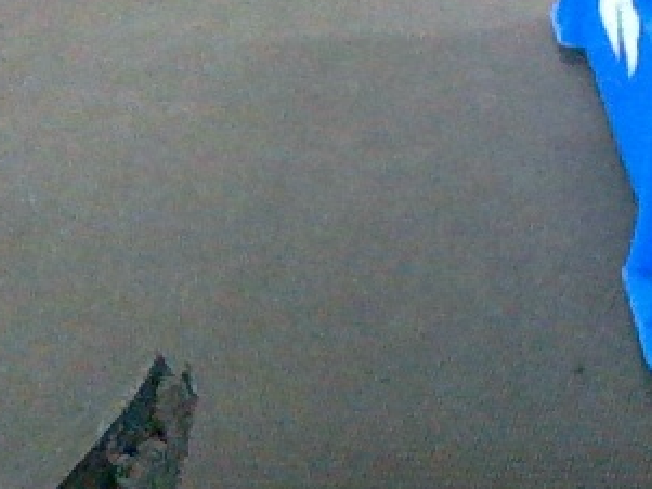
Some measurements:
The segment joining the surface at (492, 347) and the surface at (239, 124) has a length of 18.9 centimeters.
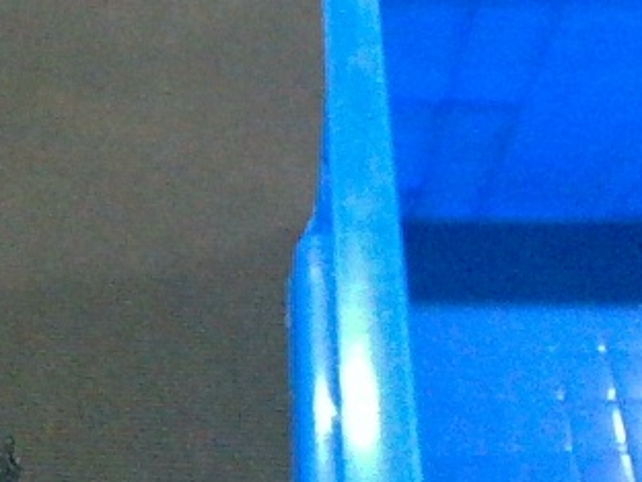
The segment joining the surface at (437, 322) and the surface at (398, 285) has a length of 18.0 centimeters.
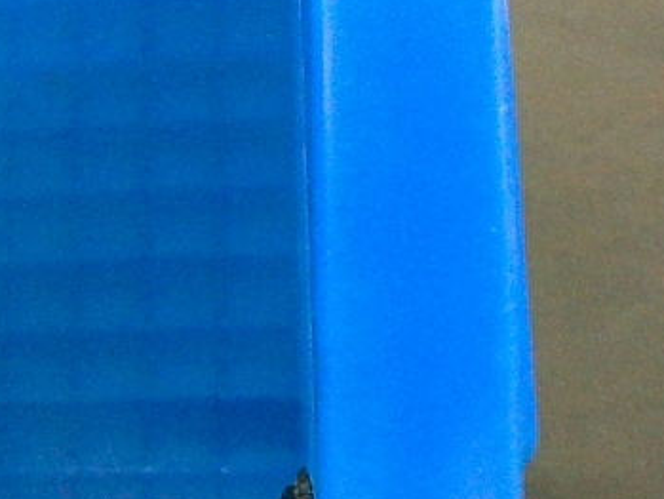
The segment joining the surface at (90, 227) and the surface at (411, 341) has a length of 17.5 centimeters.
